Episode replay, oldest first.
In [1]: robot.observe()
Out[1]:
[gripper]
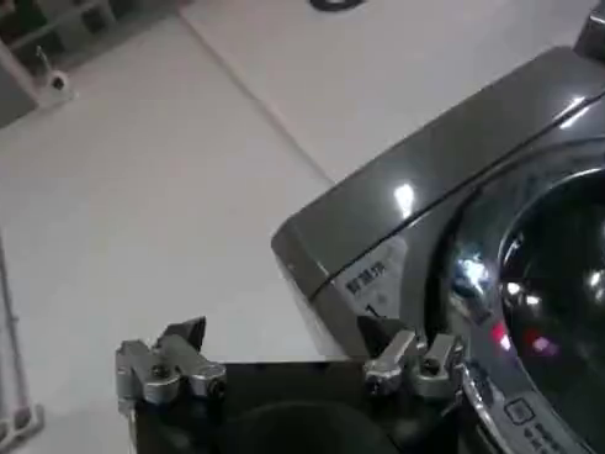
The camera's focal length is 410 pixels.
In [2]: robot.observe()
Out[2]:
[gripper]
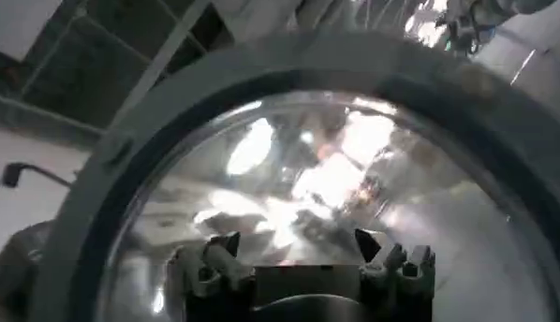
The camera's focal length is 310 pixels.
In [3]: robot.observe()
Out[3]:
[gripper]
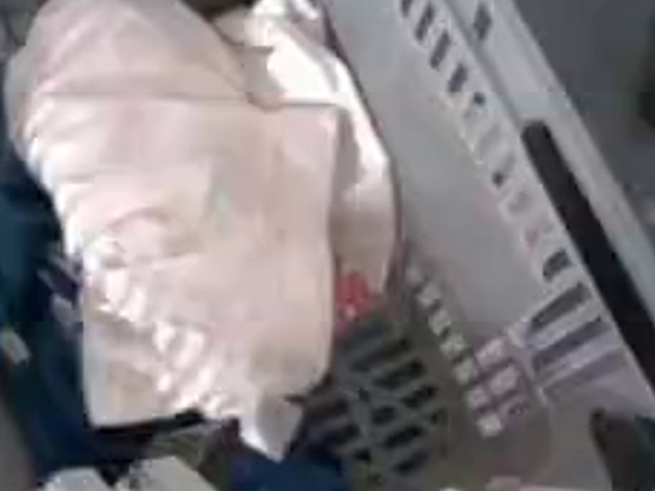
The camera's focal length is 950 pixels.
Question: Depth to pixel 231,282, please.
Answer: 49.6 cm

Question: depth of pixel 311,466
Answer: 54.9 cm

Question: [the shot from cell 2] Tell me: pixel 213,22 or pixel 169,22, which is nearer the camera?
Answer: Pixel 169,22

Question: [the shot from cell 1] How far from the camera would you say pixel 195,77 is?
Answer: 222.3 cm

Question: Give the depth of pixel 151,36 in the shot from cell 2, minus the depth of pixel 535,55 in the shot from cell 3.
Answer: 348.7 cm

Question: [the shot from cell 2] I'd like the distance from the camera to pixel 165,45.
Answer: 412.5 cm

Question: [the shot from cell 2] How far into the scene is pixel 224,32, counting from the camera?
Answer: 501.7 cm

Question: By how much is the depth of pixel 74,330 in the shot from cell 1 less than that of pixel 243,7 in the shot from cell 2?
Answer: 260.0 cm

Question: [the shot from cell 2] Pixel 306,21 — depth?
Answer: 632.4 cm

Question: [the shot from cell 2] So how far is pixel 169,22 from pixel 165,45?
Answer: 30.4 cm

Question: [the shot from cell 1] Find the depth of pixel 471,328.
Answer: 51.3 cm

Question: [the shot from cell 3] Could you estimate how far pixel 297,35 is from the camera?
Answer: 55.1 cm

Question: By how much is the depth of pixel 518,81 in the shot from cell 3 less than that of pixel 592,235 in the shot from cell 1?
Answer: 21.7 cm

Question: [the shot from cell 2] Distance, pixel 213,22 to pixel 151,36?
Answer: 113.2 cm

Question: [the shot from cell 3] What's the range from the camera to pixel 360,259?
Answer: 55.2 cm

